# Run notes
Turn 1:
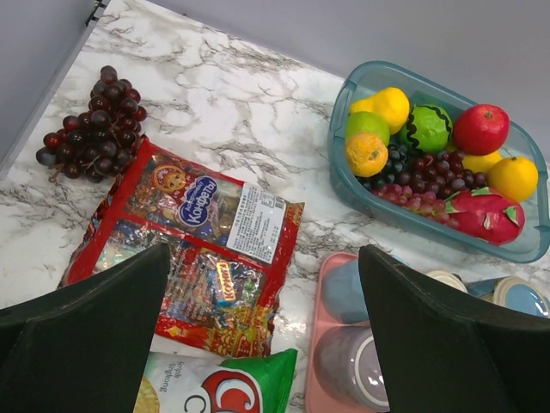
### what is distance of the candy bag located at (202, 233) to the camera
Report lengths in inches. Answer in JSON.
{"answer_in": 15.1}

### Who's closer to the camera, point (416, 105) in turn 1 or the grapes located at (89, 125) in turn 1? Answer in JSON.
{"answer": "grapes located at (89, 125) in turn 1"}

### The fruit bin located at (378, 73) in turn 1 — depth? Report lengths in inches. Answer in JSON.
{"answer_in": 20.3}

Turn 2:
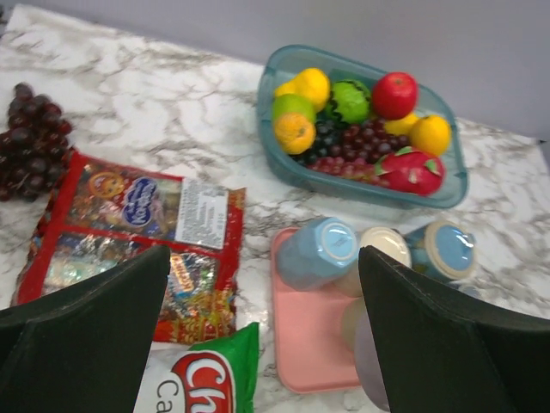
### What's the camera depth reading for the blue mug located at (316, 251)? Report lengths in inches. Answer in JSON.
{"answer_in": 15.3}

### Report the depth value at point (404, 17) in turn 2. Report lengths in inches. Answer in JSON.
{"answer_in": 21.5}

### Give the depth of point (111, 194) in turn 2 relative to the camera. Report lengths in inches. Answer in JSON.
{"answer_in": 15.6}

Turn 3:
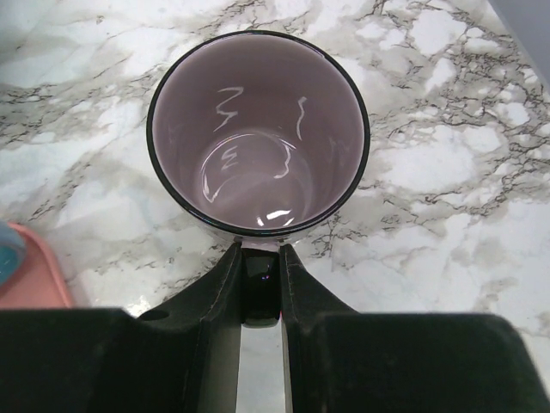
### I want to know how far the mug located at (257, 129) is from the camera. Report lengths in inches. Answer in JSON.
{"answer_in": 7.2}

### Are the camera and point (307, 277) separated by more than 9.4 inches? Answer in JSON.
{"answer": false}

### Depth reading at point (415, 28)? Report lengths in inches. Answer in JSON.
{"answer_in": 11.2}

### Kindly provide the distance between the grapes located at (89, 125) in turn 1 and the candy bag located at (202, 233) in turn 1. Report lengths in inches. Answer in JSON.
{"answer_in": 7.0}

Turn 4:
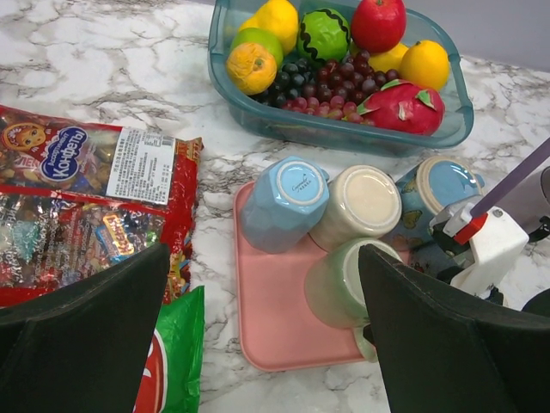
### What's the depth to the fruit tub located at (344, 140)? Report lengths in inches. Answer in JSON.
{"answer_in": 18.2}

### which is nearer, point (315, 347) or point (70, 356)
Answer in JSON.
{"answer": "point (70, 356)"}

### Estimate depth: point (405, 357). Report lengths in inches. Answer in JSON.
{"answer_in": 3.8}

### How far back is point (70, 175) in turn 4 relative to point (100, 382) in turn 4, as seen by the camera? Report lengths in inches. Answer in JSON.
{"answer_in": 9.5}

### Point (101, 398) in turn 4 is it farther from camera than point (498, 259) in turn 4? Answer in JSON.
{"answer": false}

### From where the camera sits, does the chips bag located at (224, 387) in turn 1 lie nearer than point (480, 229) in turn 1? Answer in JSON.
{"answer": true}

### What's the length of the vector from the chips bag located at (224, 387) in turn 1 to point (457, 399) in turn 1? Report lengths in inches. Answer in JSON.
{"answer_in": 10.9}

